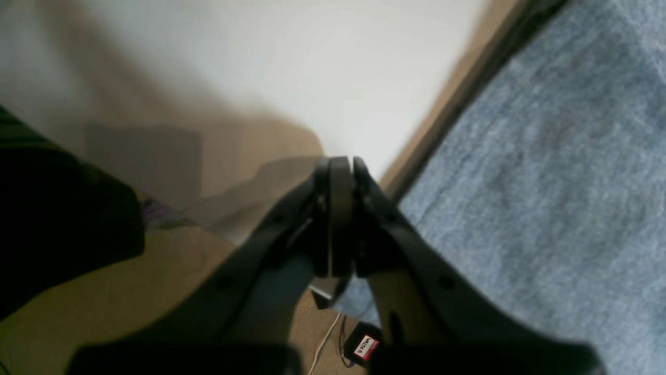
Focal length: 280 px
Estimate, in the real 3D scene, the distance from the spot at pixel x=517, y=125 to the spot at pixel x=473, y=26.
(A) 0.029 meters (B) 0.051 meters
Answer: B
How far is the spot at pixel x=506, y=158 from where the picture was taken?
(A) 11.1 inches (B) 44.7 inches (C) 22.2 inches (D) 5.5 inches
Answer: D
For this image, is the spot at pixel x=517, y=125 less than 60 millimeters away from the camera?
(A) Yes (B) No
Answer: B
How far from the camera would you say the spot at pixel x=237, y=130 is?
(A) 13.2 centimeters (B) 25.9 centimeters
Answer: A
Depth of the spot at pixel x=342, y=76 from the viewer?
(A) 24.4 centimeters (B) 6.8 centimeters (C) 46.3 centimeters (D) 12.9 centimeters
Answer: D
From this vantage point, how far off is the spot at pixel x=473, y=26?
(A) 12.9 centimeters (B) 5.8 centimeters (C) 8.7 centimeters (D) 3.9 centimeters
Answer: A
